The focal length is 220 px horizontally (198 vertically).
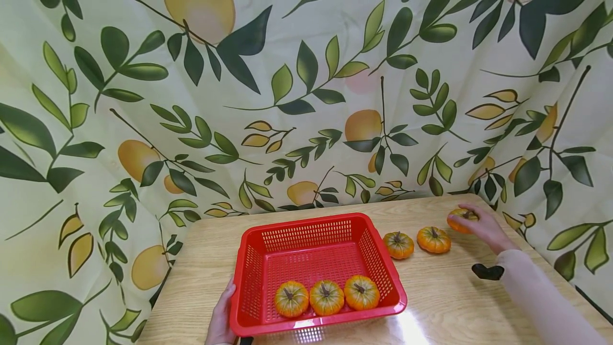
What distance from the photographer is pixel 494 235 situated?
1.563 feet

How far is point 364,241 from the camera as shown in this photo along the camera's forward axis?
600 millimetres

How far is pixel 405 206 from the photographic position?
2.414 ft

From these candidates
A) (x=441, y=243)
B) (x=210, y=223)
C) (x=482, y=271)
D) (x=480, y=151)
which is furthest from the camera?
(x=210, y=223)

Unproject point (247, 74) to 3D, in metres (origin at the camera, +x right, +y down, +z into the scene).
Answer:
(-0.122, -0.228, 0.465)

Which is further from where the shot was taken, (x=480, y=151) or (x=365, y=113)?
(x=480, y=151)

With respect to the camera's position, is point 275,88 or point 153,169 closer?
point 275,88

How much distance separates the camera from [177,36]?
1.374 ft

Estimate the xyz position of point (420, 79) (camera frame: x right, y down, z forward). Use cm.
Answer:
(27.1, -24.6, 52.4)

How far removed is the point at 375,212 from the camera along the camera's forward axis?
0.743 metres

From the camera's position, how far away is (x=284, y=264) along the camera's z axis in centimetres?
61.9

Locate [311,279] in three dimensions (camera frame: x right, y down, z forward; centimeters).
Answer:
(1.7, 30.6, 57.6)

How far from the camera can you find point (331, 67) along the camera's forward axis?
1.553ft

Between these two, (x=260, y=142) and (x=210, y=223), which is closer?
(x=260, y=142)

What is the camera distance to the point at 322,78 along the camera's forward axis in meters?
0.484

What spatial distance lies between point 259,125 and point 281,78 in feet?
0.448

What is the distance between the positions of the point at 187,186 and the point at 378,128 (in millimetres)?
598

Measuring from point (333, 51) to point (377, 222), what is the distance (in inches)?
21.70

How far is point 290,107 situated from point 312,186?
1.000 ft

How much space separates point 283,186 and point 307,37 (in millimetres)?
448

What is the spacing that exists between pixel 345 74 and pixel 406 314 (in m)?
0.611

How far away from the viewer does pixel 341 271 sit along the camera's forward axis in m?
0.583

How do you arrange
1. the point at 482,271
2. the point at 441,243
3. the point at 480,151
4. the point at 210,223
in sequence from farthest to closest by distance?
the point at 210,223, the point at 480,151, the point at 441,243, the point at 482,271
